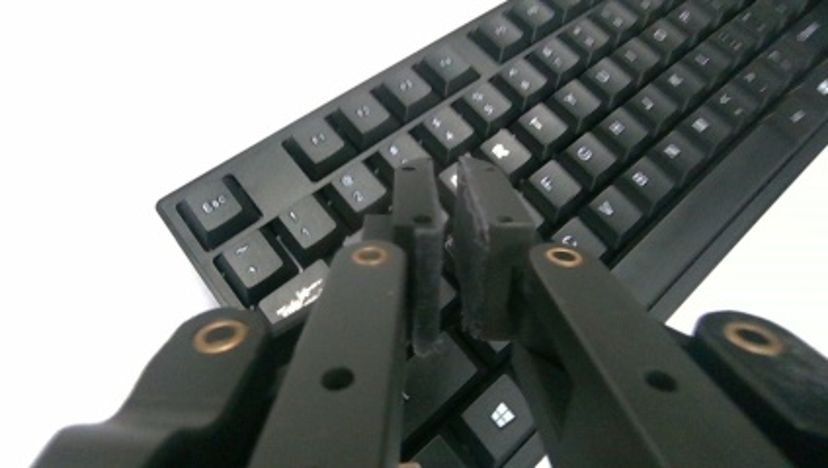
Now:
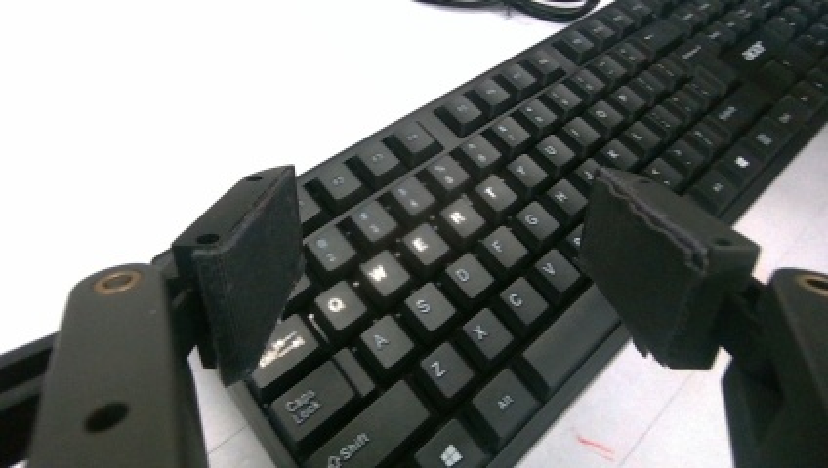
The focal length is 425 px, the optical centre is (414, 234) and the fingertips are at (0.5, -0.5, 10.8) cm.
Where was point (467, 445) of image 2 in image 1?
[519, 402]
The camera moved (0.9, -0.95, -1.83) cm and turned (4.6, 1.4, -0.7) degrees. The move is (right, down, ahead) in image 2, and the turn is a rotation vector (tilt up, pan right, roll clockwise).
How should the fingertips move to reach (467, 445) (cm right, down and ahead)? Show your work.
Match in image 1: (519, 402)
Lens distortion: small
With the camera's turn undone = (519, 402) rotated by (-4.6, -1.4, 0.7) degrees = (509, 443)
Parallax in x = 509 - 467 = 42 px
Pixels from centre = 509 - 414 = 95 px
Depth = (focal length * move right - pixels from centre * move ahead) / parallax = (425 * 0.9 - 95 * (-1.83)) / 42 = (382.5 - (-173.85)) / 42 = 556.35 / 42 = 13.2 cm
Right of the camera = (x - centre x) * depth / focal length = (467 - 414) * 13.2 / 425 = 1.6 cm
Down from the camera = (y - centre y) * depth / focal length = (445 - 234) * 13.2 / 425 = 6.6 cm
Offset = (right, down, depth) - fingertips = (1.6, 6.6, 13.2) - (0.5, -0.5, 10.8) = (1.1, 7.1, 2.4) cm
Would the fingertips close on that exact spot? no
